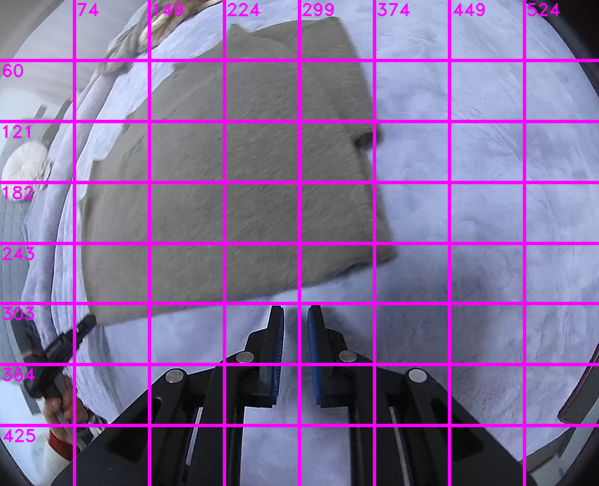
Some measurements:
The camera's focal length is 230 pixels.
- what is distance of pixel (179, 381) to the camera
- approximately 64 millimeters
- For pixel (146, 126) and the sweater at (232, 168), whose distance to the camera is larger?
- pixel (146, 126)
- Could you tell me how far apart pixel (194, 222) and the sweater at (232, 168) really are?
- approximately 50 millimeters
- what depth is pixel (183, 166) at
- approximately 173 millimeters
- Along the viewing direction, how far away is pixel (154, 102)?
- approximately 204 millimeters
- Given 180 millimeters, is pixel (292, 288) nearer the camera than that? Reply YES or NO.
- YES
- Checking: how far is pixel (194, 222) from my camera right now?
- approximately 161 millimeters
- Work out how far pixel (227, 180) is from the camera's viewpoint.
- approximately 151 millimeters
